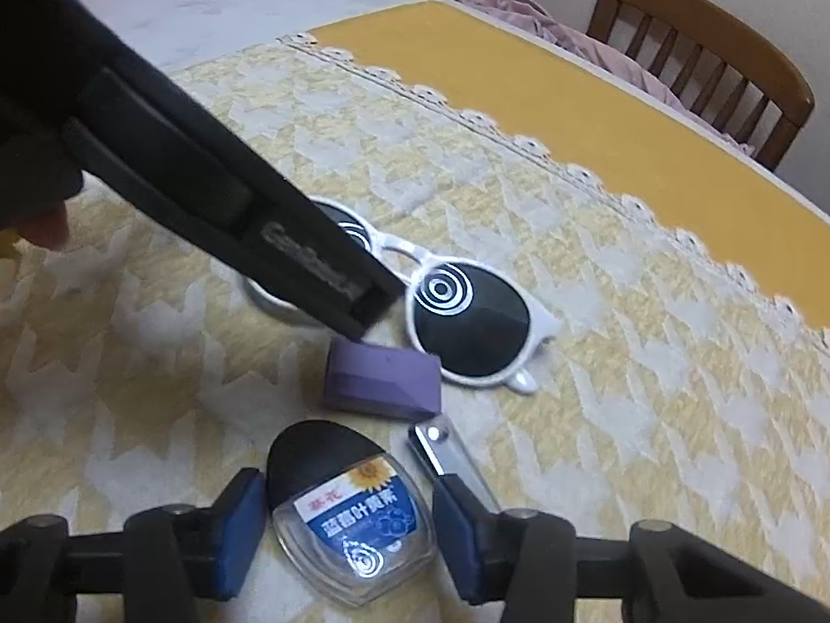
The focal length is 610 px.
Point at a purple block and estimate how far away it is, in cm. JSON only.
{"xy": [372, 379], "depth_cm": 18.7}
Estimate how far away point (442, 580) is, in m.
0.160
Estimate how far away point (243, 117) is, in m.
0.304
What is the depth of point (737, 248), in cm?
30.8
